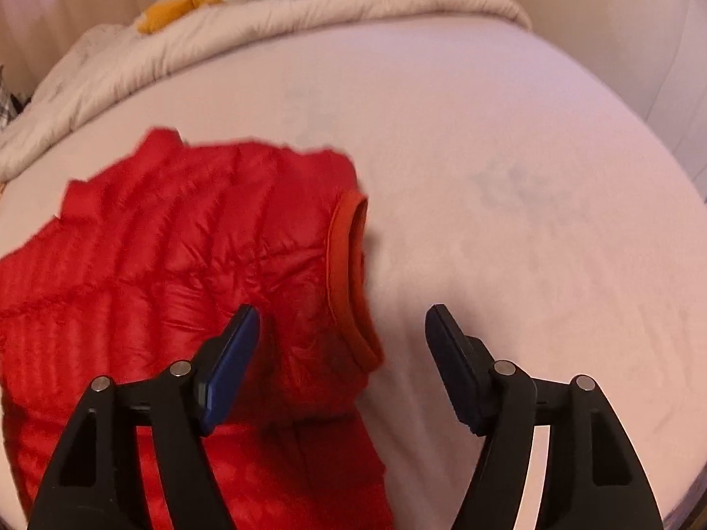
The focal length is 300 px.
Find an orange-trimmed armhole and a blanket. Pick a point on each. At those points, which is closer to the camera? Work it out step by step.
Orange-trimmed armhole: at (347, 302), depth ~ 12.4 cm
Blanket: at (134, 61), depth ~ 41.8 cm
Depths: 12.4 < 41.8
Closer: orange-trimmed armhole
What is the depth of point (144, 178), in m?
0.234
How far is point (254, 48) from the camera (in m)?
0.448
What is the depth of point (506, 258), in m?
0.190
